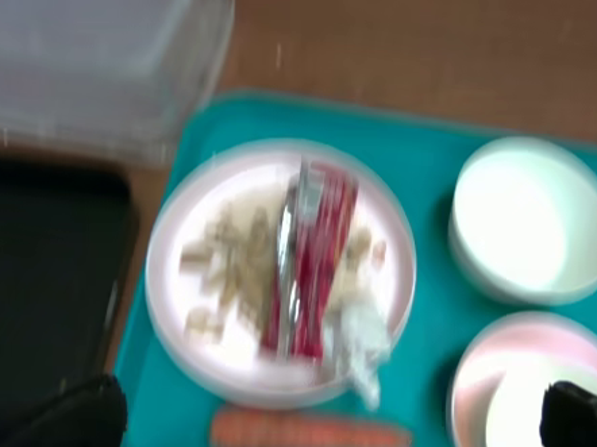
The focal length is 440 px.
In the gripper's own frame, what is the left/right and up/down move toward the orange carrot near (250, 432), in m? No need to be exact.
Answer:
It's 0.05 m to the left and 0.14 m down in the gripper's frame.
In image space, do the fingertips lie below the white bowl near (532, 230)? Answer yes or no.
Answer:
Yes.
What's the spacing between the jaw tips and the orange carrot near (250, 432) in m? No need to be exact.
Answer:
0.19 m.
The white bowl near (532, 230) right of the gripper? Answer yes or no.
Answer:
yes
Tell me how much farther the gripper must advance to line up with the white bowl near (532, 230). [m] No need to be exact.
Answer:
Something like 0.25 m.
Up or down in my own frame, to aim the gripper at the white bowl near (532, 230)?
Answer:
To aim directly at the white bowl near (532, 230), the end effector must shift, in its own frame, down.
